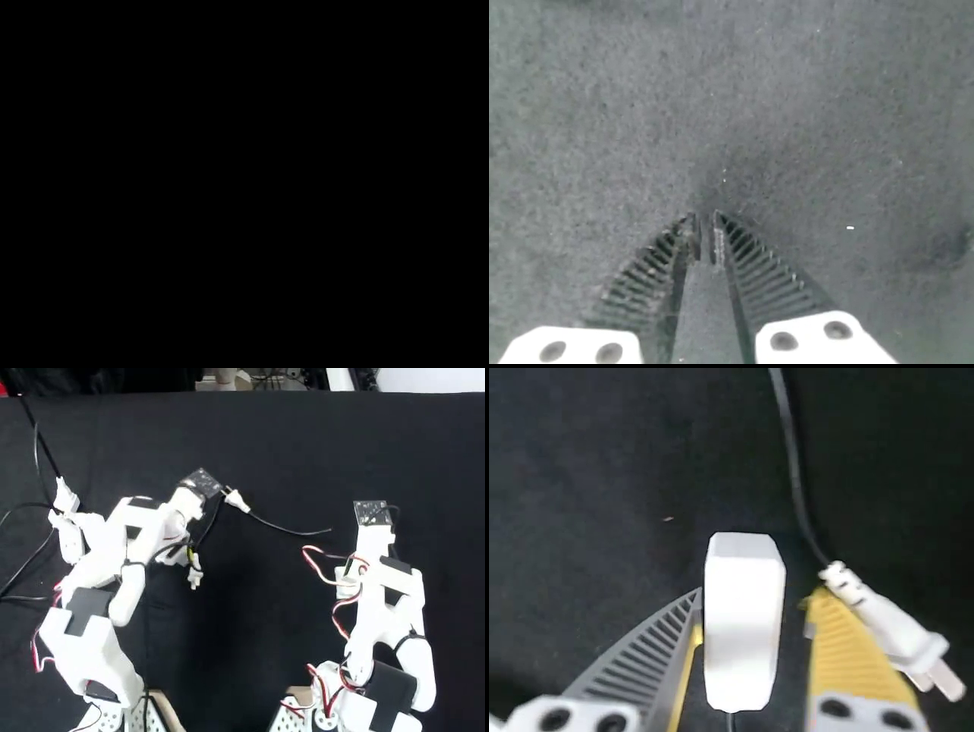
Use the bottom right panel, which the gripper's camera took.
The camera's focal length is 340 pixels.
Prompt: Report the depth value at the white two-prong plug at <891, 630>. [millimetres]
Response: Approximately 99mm

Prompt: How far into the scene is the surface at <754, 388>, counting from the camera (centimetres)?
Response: Approximately 9.7cm

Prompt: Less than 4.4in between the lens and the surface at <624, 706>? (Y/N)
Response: Y

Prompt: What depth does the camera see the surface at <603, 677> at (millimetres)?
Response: Approximately 84mm

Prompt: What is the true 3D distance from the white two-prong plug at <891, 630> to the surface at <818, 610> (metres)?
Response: Approximately 0.021m

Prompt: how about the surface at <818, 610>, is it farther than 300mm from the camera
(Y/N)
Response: N

